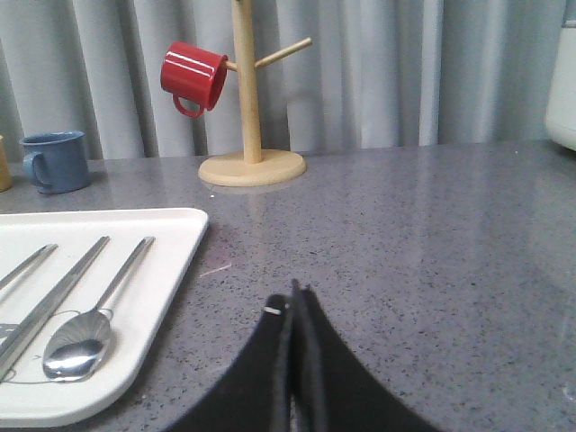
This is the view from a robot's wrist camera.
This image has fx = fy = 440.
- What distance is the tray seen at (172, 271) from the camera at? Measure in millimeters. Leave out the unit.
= 357
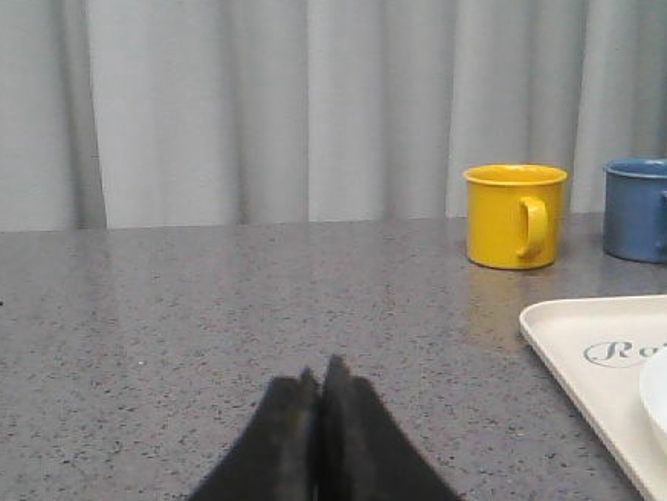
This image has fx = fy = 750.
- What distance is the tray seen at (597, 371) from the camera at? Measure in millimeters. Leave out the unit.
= 386
